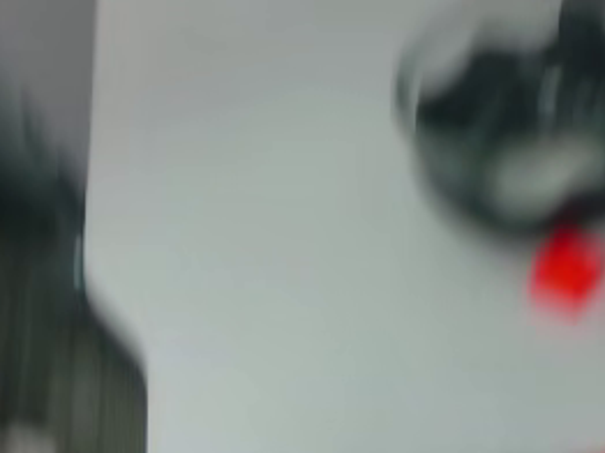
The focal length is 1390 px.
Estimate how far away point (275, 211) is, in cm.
47.6
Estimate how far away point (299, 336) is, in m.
0.438
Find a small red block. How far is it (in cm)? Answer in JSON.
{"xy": [569, 273], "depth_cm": 41.6}
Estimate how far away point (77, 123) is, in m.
0.978
